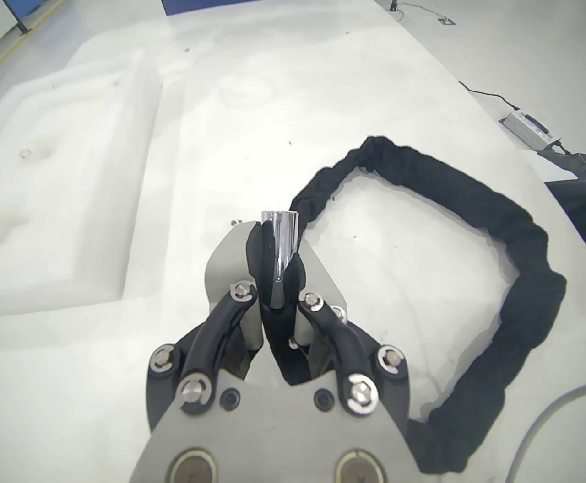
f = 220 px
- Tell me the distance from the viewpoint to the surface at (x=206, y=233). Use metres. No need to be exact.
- In this image, the depth of the surface at (x=206, y=233) is roughly 0.18 metres.
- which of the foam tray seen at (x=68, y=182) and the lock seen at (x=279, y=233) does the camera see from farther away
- In this photo, of the foam tray seen at (x=68, y=182) and the lock seen at (x=279, y=233), the more distant one is the foam tray.
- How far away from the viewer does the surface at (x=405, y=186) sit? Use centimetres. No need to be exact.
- Seen from the camera, the surface at (x=405, y=186) lies at a depth of 19 centimetres.
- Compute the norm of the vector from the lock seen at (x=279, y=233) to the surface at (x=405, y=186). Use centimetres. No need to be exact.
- The vector from the lock seen at (x=279, y=233) to the surface at (x=405, y=186) has a length of 14 centimetres.
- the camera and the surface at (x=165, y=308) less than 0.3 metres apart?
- yes
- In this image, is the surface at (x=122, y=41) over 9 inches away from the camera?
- yes
